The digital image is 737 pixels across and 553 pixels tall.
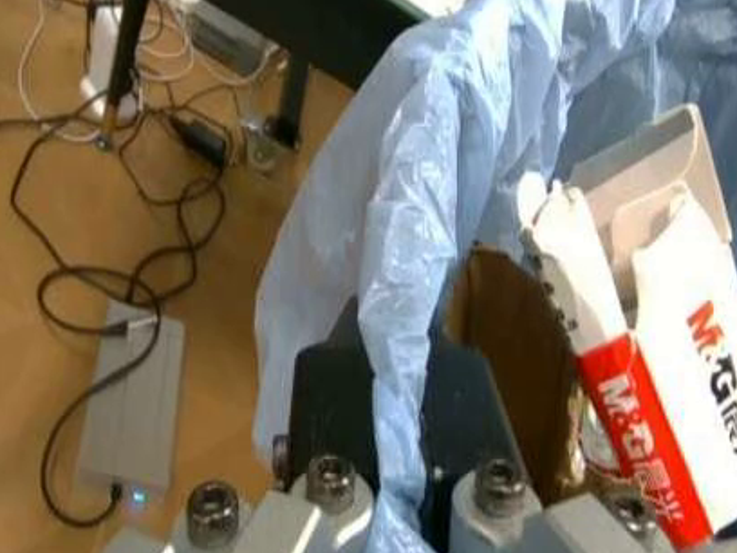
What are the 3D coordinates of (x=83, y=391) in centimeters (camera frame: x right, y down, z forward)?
(-46.5, 14.0, 91.4)

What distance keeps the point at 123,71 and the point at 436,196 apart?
1.133 meters

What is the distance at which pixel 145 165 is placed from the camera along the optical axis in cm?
124.7

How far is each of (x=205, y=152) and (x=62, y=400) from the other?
59.4 cm

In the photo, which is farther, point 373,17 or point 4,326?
point 4,326

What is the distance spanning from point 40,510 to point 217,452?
0.925 feet

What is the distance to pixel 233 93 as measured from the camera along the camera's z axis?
4.967ft

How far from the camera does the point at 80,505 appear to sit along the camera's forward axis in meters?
0.819

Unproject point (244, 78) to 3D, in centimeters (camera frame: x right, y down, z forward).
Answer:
(-33.4, -39.3, 156.9)

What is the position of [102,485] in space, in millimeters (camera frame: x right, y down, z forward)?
(-403, 236, 840)

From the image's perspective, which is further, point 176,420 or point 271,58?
point 271,58

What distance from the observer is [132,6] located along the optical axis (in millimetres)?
1030

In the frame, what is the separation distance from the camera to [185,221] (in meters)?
1.218

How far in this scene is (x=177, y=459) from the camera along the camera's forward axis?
0.933m

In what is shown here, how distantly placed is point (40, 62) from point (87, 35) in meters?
0.142

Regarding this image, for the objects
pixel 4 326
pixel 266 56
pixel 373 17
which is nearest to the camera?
pixel 373 17

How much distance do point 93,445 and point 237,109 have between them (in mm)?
827

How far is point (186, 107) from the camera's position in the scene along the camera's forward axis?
4.606ft

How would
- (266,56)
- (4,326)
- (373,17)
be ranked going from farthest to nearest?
1. (266,56)
2. (4,326)
3. (373,17)

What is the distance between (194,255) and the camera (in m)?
1.180

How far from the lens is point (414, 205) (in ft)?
0.406

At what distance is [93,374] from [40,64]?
622 millimetres
